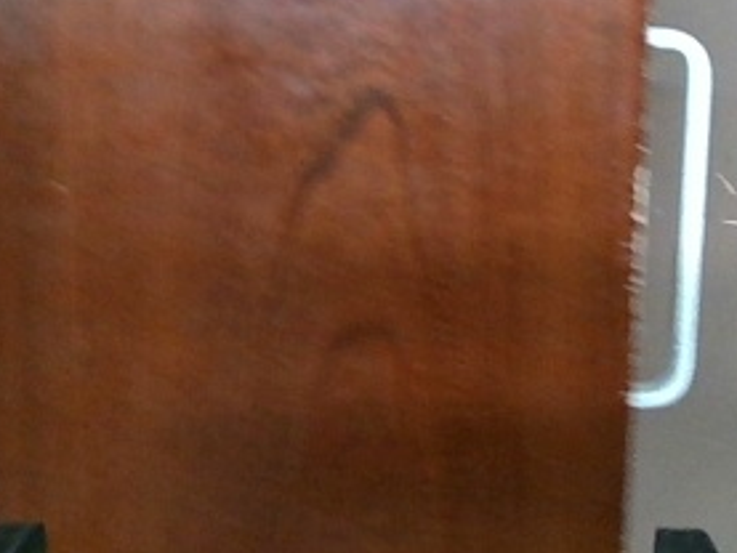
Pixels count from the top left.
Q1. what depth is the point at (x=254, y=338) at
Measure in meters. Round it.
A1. 0.40

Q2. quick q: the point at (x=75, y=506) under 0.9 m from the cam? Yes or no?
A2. yes

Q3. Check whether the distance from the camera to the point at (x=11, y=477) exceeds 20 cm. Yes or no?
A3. yes

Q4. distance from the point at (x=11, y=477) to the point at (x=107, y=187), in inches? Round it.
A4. 5

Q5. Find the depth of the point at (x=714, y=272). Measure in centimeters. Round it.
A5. 59

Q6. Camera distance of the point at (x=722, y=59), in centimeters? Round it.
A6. 56

